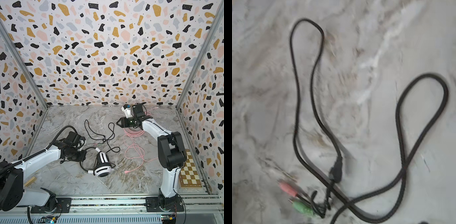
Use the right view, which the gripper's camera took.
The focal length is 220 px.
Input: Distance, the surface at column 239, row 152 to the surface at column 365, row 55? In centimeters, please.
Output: Around 26.6 centimeters, point to point.
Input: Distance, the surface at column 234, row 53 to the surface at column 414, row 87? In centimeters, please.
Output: Around 42.1 centimeters, point to point.
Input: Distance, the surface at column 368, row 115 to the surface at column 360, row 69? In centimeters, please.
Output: Around 6.1 centimeters, point to point.
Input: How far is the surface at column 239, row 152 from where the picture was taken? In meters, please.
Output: About 0.401 meters.
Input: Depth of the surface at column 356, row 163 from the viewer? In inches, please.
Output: That's 10.2 inches.
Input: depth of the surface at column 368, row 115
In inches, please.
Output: About 10.5 inches.
